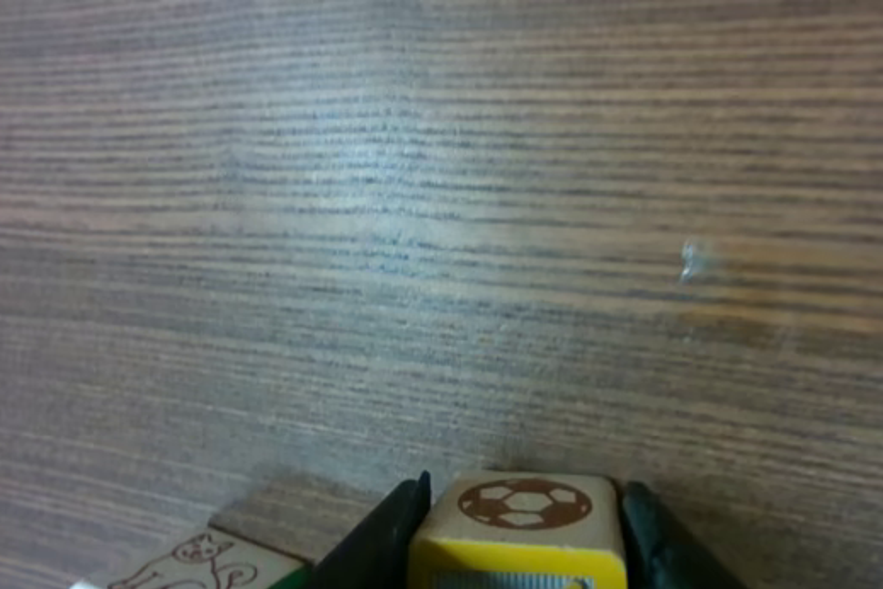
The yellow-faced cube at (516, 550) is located 2.0 cm from the end effector's fingertips.
